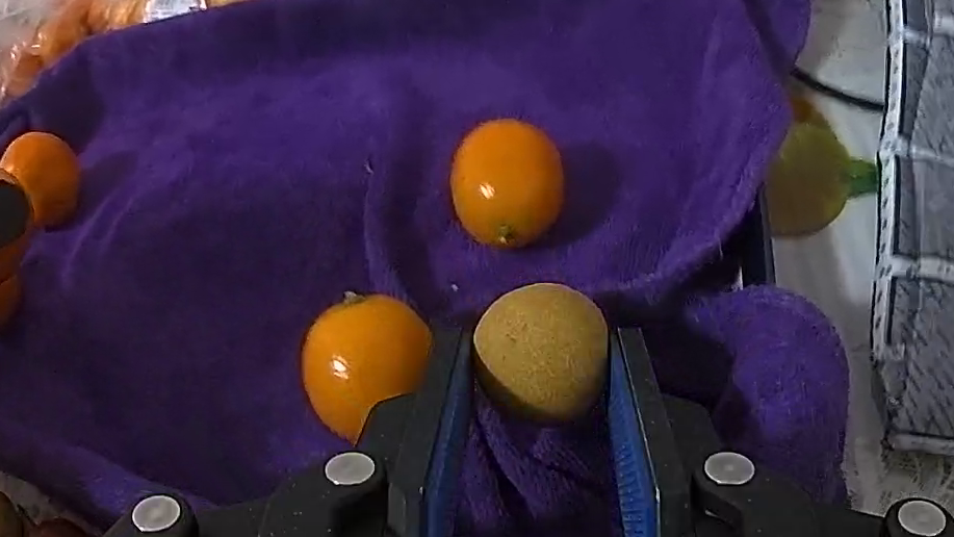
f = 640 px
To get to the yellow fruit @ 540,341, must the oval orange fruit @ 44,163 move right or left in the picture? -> Right.
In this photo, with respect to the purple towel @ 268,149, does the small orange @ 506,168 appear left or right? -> Right.
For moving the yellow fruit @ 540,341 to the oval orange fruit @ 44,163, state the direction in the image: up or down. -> Up.
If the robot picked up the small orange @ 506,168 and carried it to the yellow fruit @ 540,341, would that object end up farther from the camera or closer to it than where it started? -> Closer.
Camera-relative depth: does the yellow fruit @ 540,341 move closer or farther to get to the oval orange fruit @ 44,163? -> Farther.
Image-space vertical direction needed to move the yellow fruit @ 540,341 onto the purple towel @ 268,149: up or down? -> Up.
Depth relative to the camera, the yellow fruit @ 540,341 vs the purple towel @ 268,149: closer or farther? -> Closer.
